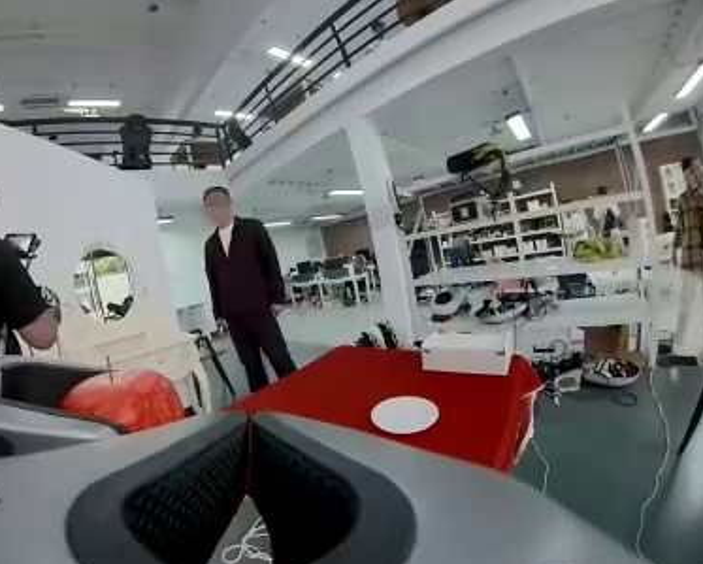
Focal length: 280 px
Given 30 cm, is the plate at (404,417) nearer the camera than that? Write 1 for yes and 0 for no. 0
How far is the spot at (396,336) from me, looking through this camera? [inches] Around 113.9 in
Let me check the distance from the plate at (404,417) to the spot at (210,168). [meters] Around 4.782 m
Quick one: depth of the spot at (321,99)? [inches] Around 105.0 in
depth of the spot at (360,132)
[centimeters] Around 263.4 cm
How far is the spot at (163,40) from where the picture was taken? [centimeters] Around 349.2 cm
